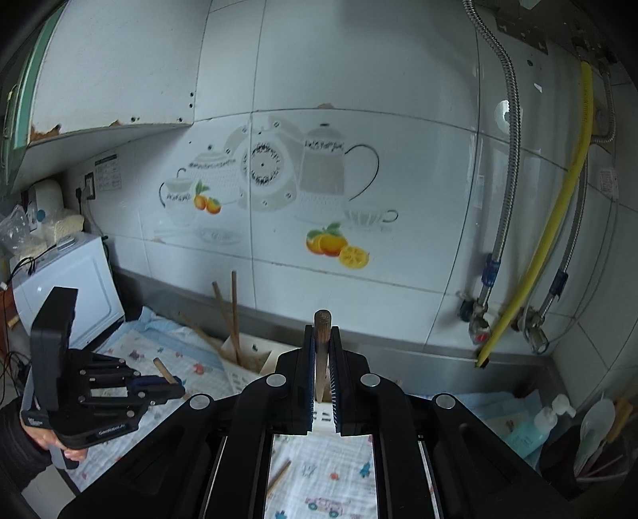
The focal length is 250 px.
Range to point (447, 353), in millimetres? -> 383 mm or so.
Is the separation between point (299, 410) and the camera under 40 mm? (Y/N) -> N.
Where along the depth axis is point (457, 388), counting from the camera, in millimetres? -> 399 mm.
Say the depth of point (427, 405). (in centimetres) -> About 6.6 cm from the camera.
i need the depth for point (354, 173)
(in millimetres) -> The camera is 319 mm from point (354, 173).
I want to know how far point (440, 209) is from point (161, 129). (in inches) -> The distance is about 19.0 in.
